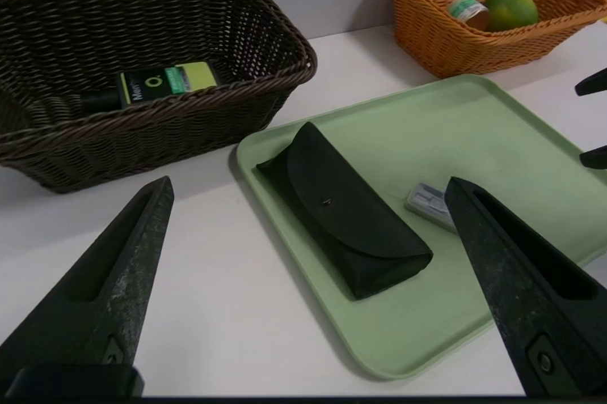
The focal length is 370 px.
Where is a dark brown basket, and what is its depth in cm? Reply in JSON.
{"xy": [23, 50], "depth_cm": 35.9}
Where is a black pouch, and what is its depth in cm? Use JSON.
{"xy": [379, 254], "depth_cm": 28.7}
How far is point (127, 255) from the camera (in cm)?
8.5
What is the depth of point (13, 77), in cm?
36.6
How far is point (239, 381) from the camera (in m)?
0.257
